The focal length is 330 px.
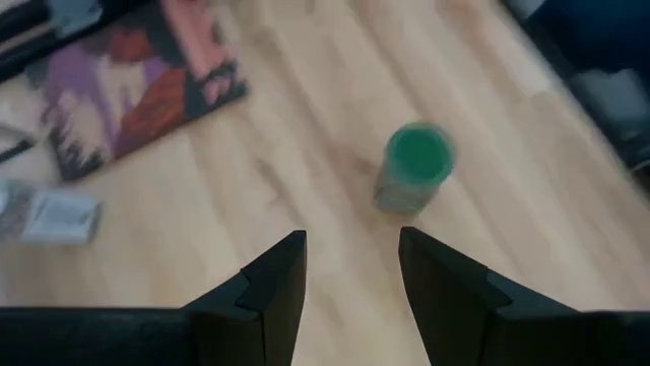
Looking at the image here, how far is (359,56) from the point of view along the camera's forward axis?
1.155 feet

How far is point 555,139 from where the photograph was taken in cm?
31.5

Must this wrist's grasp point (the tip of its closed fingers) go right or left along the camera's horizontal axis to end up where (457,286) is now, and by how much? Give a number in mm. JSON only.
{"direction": "right", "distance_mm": 17}

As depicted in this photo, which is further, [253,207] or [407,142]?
[253,207]

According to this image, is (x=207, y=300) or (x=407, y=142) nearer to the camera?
(x=207, y=300)

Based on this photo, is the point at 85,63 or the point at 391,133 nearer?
the point at 391,133

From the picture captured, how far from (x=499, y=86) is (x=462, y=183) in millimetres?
110

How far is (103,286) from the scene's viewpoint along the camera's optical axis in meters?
0.31

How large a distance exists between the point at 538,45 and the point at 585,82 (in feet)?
0.20

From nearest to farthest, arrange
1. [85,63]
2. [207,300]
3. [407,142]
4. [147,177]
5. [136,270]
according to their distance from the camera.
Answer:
1. [207,300]
2. [407,142]
3. [136,270]
4. [147,177]
5. [85,63]

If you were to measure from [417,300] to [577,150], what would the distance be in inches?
12.33

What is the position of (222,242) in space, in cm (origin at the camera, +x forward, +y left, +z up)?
(31.6, 10.1, -5.4)

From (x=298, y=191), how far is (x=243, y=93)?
120mm

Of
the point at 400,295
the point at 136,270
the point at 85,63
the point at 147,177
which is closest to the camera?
the point at 400,295

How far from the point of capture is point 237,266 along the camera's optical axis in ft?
1.01

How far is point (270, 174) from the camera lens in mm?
328

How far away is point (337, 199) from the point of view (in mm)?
317

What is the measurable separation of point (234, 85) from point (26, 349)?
33.8cm

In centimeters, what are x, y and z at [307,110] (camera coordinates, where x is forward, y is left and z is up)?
(34.2, 2.1, 7.9)

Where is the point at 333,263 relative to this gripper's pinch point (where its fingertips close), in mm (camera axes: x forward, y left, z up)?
(194, 5, -52)

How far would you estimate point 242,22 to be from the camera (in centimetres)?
37.3

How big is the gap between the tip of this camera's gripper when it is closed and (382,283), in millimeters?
203

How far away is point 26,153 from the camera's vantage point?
355 mm

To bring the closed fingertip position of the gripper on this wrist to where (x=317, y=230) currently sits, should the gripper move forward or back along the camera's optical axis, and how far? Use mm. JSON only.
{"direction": "forward", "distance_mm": 202}

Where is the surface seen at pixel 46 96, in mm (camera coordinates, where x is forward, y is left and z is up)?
(358, 309, 99)

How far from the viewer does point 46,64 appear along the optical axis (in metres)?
0.37

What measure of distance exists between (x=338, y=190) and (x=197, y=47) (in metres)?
0.22
